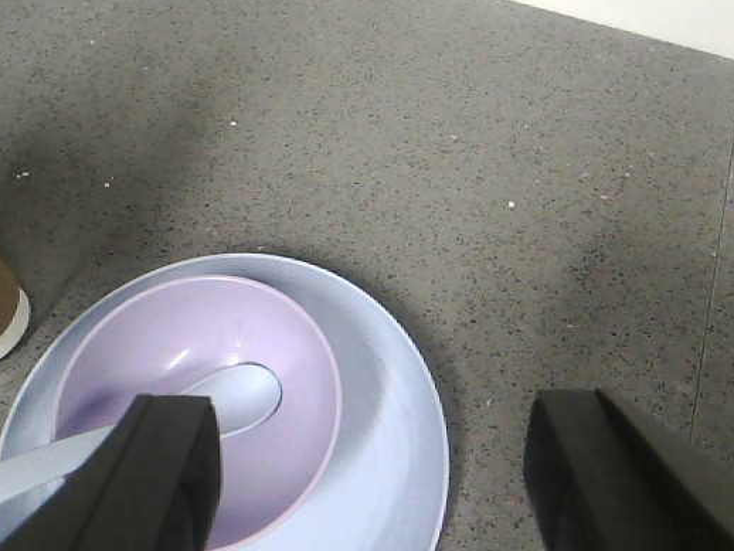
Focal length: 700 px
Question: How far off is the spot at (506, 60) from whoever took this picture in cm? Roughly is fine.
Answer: About 52 cm.

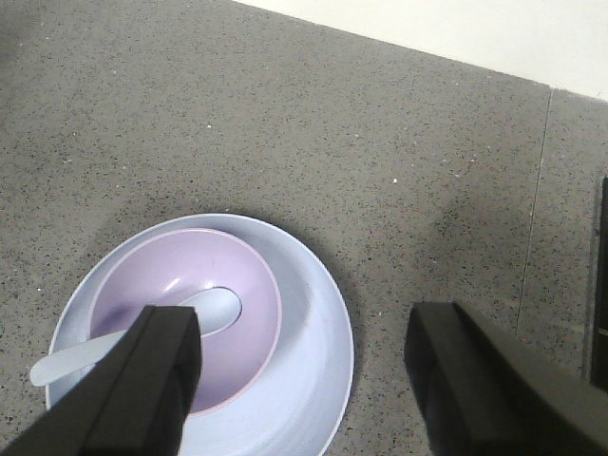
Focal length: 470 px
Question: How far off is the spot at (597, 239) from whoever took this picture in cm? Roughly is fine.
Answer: About 44 cm.

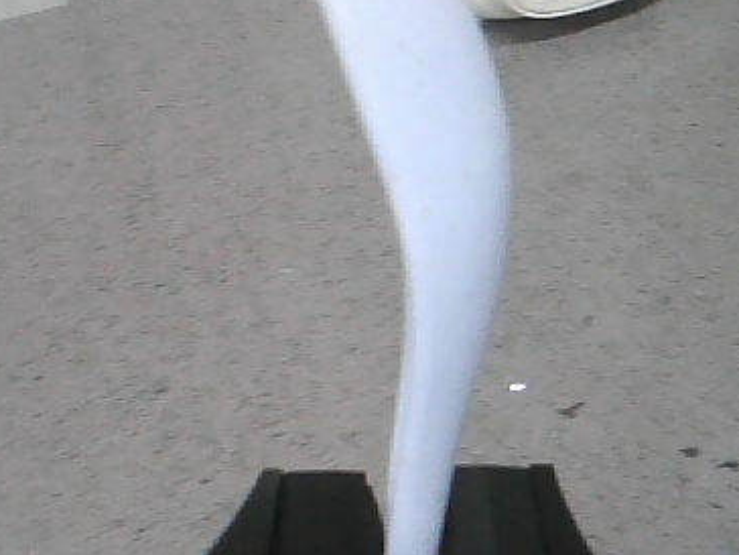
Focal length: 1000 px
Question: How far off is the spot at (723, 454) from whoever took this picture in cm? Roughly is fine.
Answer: About 44 cm.

